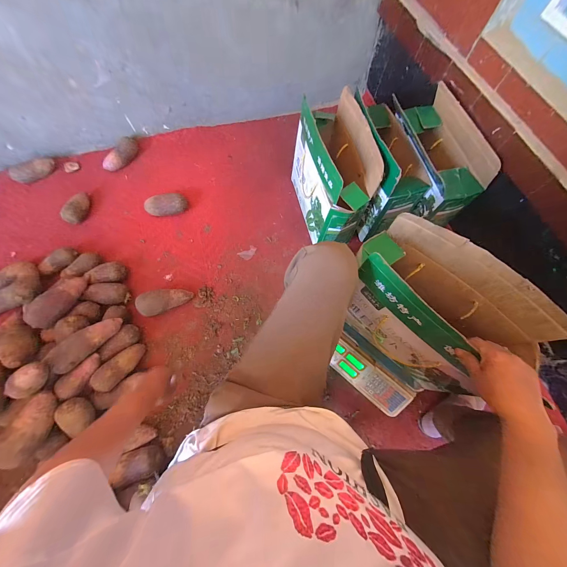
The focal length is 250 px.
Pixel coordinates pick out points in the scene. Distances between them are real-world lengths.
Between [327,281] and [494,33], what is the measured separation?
30.98 inches

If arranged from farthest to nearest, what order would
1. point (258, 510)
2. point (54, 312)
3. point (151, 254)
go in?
point (151, 254)
point (54, 312)
point (258, 510)

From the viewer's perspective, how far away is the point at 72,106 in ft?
2.822

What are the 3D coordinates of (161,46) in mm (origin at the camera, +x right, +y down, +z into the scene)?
(-392, -763, 788)

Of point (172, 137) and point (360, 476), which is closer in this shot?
point (360, 476)

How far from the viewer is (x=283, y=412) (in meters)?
0.376

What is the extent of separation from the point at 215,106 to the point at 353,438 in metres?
1.218

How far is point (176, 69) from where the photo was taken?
85.8cm

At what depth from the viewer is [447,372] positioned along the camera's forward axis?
19.21 inches

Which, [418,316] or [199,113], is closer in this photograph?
[418,316]

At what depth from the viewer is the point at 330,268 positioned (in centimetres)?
41.6

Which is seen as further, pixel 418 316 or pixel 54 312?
pixel 54 312

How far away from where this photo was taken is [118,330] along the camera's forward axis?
2.386 feet

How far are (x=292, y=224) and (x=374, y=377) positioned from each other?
0.599 m

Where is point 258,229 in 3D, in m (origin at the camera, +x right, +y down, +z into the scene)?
(-0.098, -0.209, 0.954)

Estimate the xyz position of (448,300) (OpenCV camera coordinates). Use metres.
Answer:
(0.375, 0.040, 0.557)

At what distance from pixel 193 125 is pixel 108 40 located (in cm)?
33.9

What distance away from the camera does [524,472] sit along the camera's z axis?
0.963 ft

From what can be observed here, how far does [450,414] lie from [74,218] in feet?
4.420

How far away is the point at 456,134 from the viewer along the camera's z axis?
2.348ft

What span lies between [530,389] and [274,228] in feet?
2.656

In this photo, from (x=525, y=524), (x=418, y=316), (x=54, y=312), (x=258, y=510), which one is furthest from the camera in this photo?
(x=54, y=312)

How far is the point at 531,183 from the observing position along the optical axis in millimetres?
604
